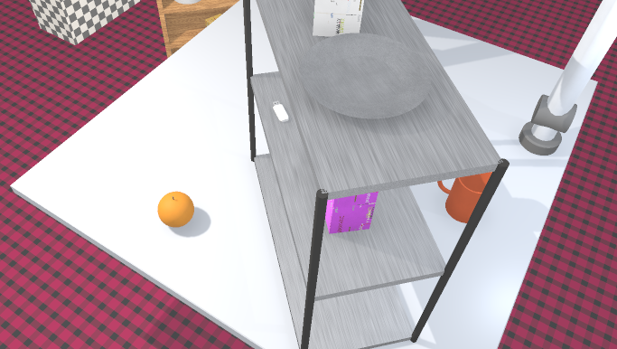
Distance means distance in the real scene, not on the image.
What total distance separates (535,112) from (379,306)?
60.6cm

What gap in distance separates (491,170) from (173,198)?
670 mm

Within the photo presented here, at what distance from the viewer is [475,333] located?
3.298ft

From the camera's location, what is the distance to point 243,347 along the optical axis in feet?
5.568

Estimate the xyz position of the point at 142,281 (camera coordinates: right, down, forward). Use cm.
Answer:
(-57.5, 37.0, 182.0)

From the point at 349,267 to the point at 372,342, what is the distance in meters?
0.254

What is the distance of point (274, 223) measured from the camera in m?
1.117

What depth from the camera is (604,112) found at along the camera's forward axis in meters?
2.473

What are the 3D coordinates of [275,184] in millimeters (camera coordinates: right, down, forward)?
(-75, 23, 1182)

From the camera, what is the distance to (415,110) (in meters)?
0.647

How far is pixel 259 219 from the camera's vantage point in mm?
1138

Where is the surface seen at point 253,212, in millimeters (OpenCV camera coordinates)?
(-120, 81, 1149)

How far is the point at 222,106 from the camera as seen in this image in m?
1.350

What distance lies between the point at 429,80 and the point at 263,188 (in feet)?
1.934

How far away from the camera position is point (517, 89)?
1443 millimetres

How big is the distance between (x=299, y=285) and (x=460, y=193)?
0.381 metres

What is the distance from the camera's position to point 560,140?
128.3cm
